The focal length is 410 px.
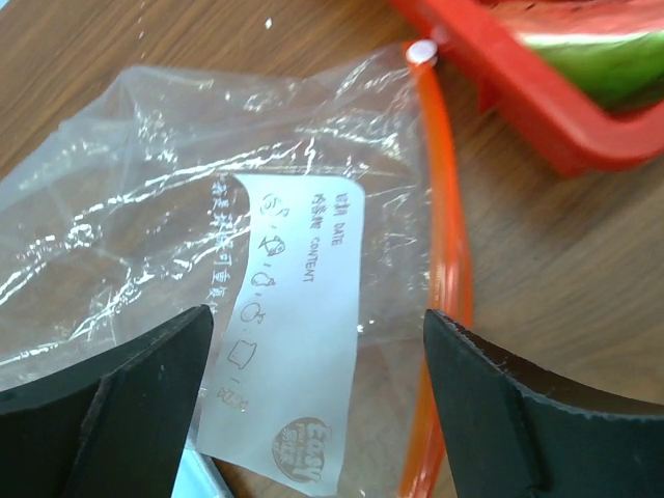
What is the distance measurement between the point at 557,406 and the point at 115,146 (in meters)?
0.326

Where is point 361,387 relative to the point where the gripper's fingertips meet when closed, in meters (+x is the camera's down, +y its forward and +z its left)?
(0.051, 0.079, -0.021)

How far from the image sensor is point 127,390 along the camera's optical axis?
0.282 ft

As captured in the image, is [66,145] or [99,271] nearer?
[99,271]

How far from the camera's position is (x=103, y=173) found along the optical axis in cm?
29.9

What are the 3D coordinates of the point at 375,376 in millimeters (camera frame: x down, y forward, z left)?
(69, 226, -20)

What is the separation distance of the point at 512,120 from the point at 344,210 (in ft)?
0.371

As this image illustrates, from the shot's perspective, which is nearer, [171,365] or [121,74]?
[171,365]

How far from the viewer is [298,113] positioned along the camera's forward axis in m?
0.263

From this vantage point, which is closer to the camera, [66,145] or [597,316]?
[597,316]

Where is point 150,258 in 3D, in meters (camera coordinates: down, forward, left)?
(0.004, 0.277, 0.129)

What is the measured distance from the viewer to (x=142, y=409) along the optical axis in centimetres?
9.3

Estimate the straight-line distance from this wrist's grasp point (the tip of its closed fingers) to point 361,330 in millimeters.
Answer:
88

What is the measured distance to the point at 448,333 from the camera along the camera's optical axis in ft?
0.395

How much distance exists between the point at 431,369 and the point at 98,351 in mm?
248

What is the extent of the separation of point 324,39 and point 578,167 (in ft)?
0.577

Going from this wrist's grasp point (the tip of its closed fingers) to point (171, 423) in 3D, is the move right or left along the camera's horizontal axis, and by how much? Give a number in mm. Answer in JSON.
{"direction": "left", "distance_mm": 38}

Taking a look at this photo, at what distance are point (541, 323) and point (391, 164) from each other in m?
0.119

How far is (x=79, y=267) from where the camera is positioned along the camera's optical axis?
0.966ft

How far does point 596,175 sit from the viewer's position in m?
0.209

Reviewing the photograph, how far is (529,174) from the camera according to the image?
8.58 inches

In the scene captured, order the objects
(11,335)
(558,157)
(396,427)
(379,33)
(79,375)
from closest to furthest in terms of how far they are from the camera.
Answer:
(79,375) → (558,157) → (396,427) → (379,33) → (11,335)

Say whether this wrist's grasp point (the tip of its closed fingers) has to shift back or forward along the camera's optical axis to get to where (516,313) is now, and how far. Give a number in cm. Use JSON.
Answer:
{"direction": "forward", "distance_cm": 6.2}

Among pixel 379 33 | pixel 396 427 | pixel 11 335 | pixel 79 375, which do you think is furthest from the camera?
pixel 11 335

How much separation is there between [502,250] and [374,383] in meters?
0.101

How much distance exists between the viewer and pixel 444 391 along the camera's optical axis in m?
0.114

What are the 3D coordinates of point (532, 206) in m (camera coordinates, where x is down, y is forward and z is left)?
(-0.024, 0.215, -0.104)
